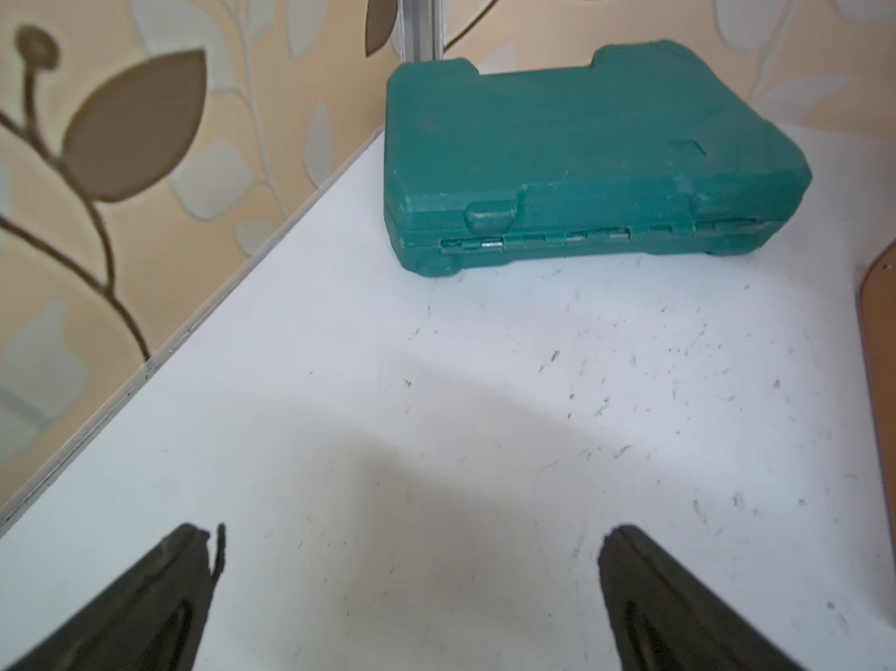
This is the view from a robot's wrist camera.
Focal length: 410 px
With respect to the gripper tips, the lateral displacement of the green tool case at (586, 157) is 10.5 centimetres right.
Depth-wise, along the approach, the green tool case lies in front of the fingers by 19.3 centimetres.
